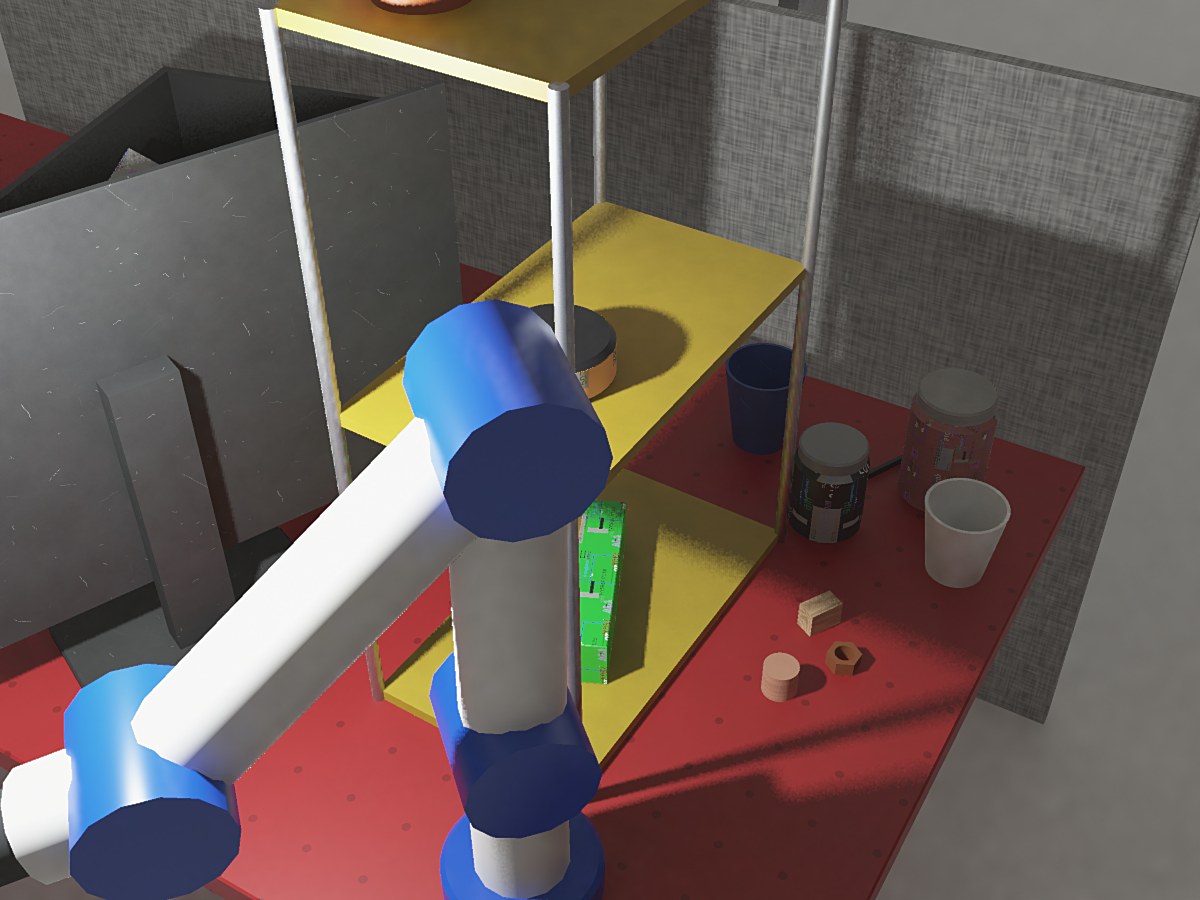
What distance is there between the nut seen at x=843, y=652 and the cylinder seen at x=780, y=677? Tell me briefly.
Just about 0.079 m.
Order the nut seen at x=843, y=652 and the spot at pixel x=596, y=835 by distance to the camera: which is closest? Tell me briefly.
The spot at pixel x=596, y=835 is closest.
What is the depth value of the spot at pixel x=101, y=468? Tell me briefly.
Approximately 1.078 m.
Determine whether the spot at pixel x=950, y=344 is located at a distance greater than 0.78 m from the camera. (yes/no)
Yes
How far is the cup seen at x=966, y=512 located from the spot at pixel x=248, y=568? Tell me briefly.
Around 0.652 m, point to point.
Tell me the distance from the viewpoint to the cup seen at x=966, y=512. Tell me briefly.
Estimated at 1.269 m.
